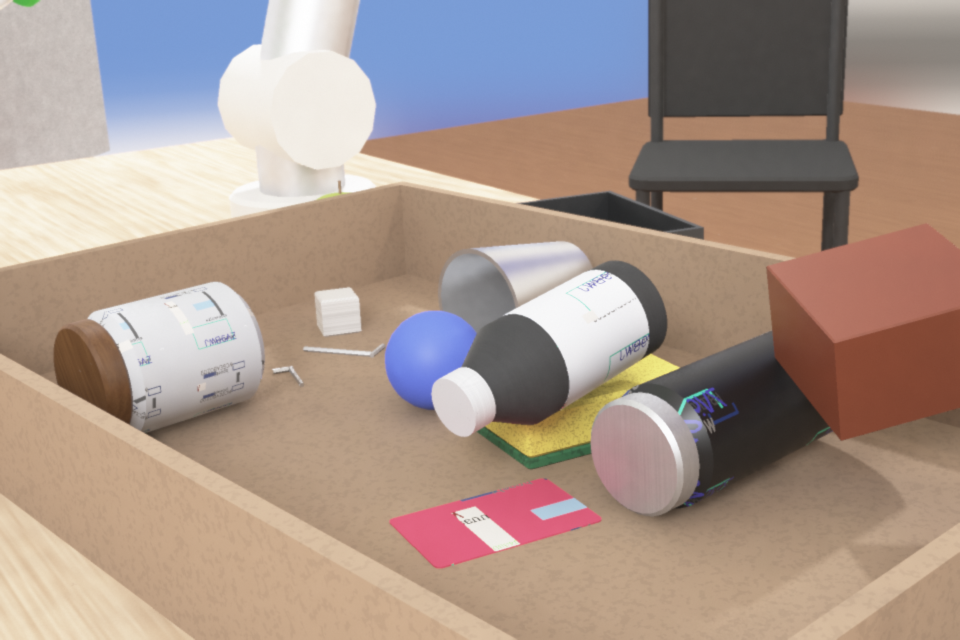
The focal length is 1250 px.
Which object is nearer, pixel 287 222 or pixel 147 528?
pixel 147 528

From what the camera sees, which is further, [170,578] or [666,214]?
[666,214]

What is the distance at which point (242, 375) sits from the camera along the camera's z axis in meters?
0.707

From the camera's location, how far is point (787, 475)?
617 millimetres

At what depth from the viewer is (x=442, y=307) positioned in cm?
79.9

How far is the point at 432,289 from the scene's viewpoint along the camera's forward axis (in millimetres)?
951

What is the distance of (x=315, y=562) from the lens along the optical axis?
41.5 centimetres

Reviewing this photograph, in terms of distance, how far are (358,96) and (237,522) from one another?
28.59 inches

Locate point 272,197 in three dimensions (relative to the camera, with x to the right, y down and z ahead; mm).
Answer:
(-189, -111, 1140)

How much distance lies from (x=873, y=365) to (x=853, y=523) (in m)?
0.082

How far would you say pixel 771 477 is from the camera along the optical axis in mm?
616

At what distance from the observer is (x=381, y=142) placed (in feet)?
18.537

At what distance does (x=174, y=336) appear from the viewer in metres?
0.680

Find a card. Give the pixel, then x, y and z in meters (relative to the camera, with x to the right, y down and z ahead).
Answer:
(493,522), at (0.006, 0.094, 0.581)

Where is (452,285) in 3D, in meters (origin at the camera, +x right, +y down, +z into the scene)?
(-0.018, -0.022, 0.799)

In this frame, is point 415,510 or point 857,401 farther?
point 415,510

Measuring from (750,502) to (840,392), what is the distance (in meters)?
0.085

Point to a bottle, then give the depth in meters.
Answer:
(554, 350), 0.593 meters

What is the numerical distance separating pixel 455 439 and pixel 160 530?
21.0cm
